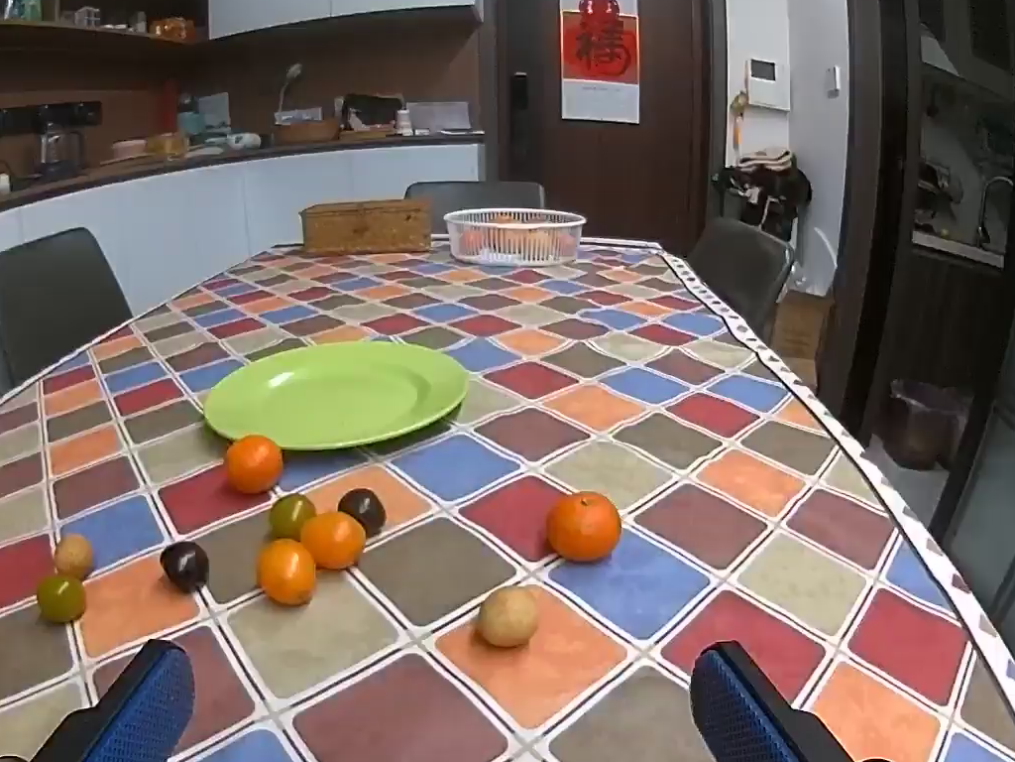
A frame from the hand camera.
For it to be horizontally centred in the picture, the green plate located at (x=331, y=394) would have to travel to the right.
depth from camera, the green plate located at (x=331, y=394) vs the wicker box located at (x=359, y=224): closer
With the orange located at (x=584, y=524) as reference, camera depth of the wicker box located at (x=359, y=224): farther.
Compared with the orange located at (x=584, y=524), the green plate located at (x=331, y=394) sits to the left in the photo.
depth from camera, the orange located at (x=584, y=524) vs the white basket located at (x=491, y=237): closer
